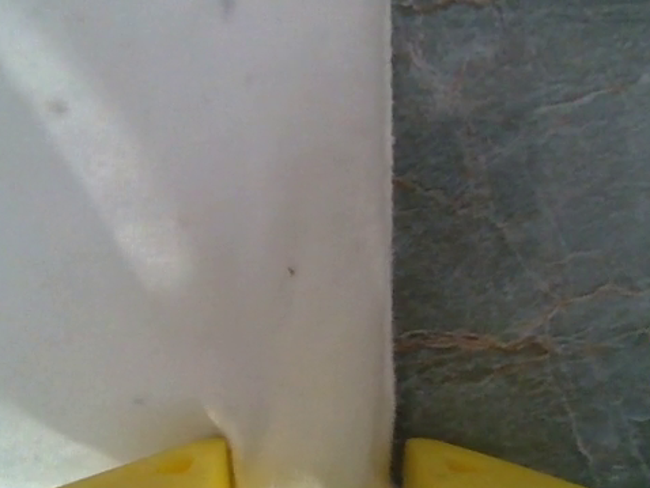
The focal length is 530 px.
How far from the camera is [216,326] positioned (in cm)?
9.1

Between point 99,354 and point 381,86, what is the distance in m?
0.069

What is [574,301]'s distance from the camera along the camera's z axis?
0.269ft

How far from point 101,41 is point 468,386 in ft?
0.275

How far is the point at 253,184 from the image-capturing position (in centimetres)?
8.7

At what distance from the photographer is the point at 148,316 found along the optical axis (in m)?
0.094

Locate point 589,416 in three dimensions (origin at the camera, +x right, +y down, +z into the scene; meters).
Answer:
(0.042, 0.028, 0.084)

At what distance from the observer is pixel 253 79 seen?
86 mm

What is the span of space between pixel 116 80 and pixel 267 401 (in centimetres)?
6.0

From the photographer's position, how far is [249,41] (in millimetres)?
86

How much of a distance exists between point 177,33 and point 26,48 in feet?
0.092

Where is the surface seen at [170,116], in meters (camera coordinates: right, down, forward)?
(-0.026, -0.021, 0.088)

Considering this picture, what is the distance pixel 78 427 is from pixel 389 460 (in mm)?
60

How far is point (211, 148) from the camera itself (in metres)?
0.088

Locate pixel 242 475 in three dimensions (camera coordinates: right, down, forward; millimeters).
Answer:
(-15, 41, 94)

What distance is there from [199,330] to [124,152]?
0.033m

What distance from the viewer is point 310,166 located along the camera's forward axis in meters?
0.086

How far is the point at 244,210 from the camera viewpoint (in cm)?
8.8
